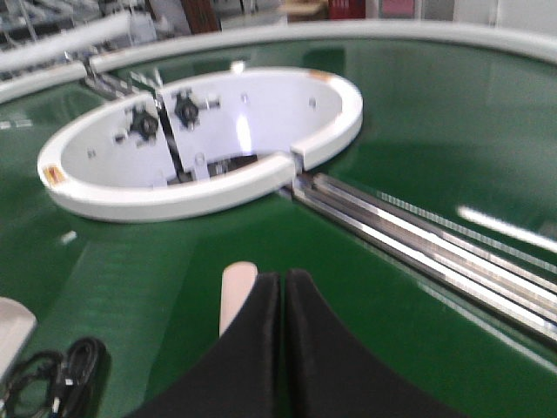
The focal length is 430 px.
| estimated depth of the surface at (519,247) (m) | 0.50 |
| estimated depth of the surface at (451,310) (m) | 0.44 |
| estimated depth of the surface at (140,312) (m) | 0.49 |
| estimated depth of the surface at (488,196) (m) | 0.59 |
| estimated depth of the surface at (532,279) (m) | 0.46 |
